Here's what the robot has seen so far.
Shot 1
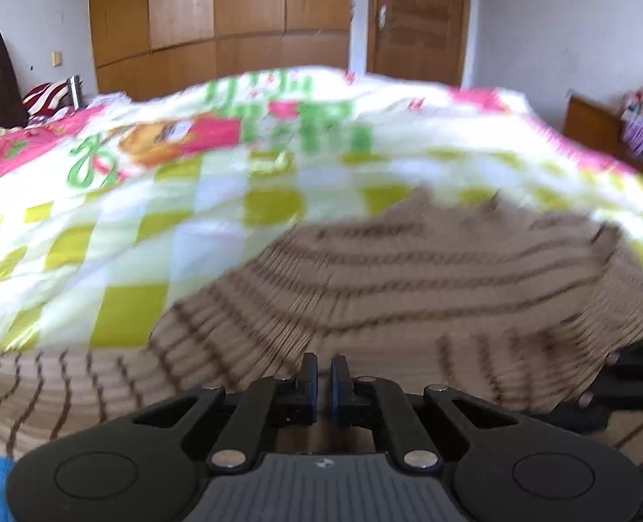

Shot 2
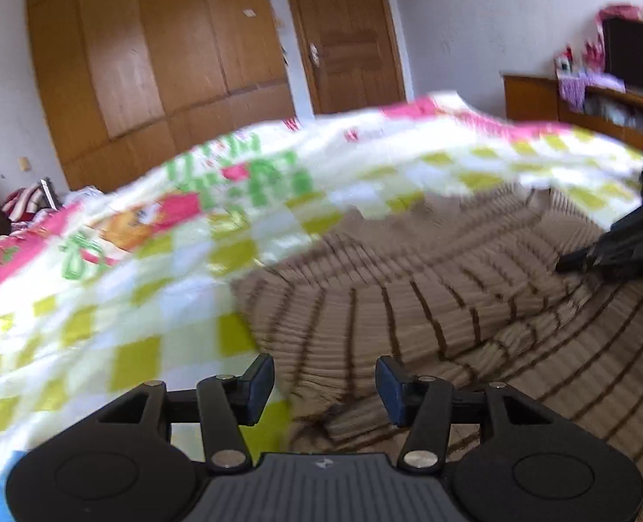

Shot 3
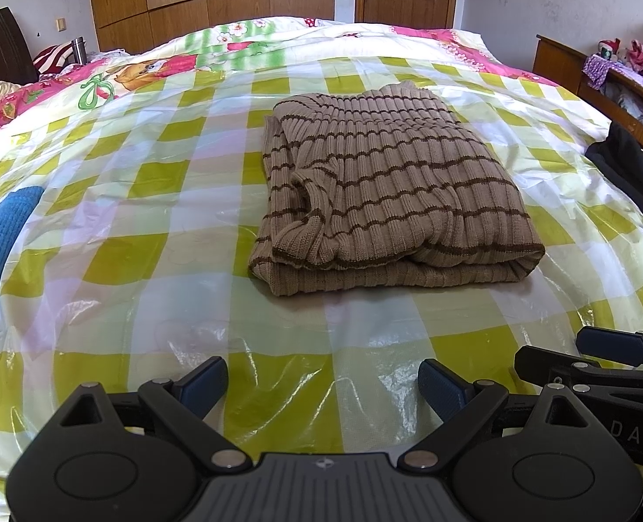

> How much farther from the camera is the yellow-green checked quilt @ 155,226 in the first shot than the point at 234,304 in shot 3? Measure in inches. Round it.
4
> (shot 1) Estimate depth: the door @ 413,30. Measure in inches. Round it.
84
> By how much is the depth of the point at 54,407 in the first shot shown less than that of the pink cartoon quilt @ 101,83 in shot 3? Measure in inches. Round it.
15
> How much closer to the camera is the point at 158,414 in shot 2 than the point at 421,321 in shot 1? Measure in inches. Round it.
5
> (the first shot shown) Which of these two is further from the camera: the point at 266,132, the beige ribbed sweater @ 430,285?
point at 266,132
